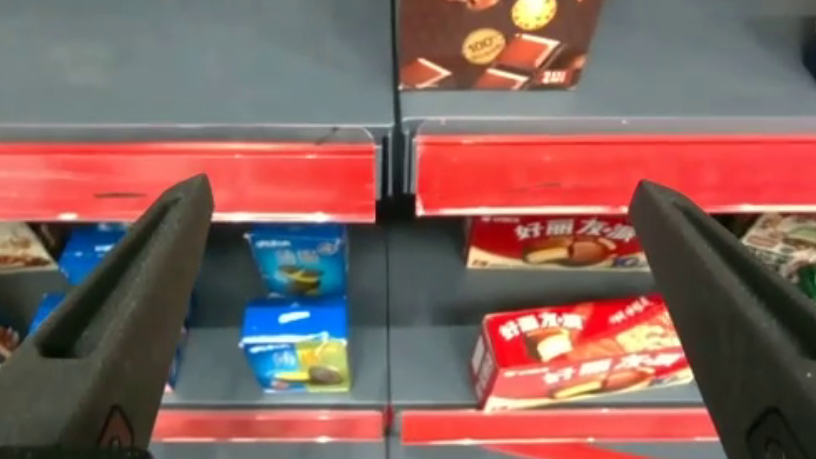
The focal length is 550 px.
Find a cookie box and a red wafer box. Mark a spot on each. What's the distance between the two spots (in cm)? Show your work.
Cookie box: at (294, 331), depth ≈ 52.5 cm
Red wafer box: at (594, 348), depth ≈ 54.0 cm
Gap across the image ≈ 29.6 cm
Depth gap = 54.0 − 52.5 = 1.5 cm
Straight-line distance = √(gap across the image² + depth gap²) = √(29.6² + 1.5²) = 29.6 cm
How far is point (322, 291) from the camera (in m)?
0.678
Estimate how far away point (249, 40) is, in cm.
32.2
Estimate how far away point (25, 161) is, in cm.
27.0
